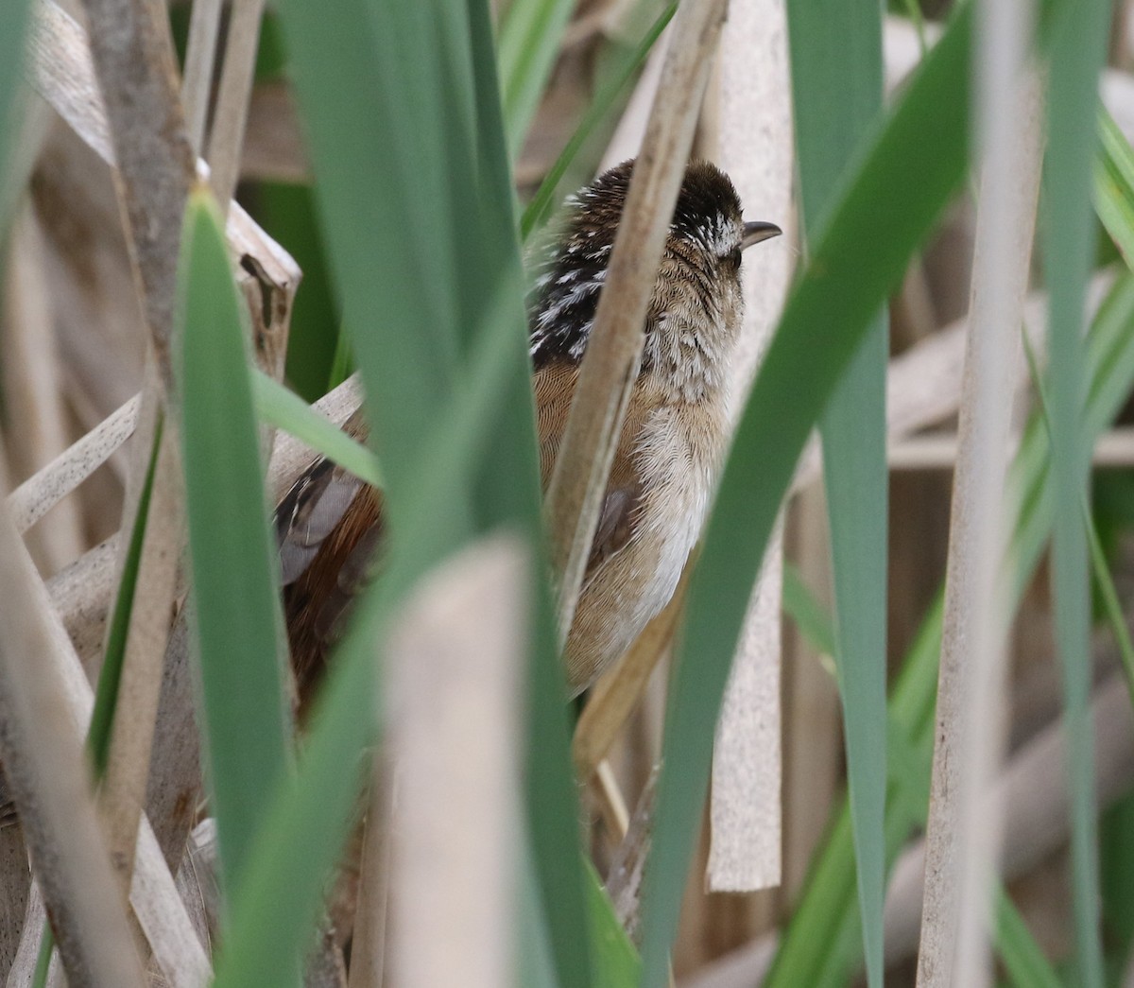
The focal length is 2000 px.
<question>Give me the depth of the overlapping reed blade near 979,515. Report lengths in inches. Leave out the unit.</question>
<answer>11.6</answer>
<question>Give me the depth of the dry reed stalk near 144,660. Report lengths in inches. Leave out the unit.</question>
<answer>12.6</answer>
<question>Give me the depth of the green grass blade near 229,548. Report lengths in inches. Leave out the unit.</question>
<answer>10.5</answer>
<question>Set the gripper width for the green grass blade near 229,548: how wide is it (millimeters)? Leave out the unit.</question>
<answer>11</answer>
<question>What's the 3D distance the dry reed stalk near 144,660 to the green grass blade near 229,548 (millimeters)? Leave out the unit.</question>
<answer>61</answer>
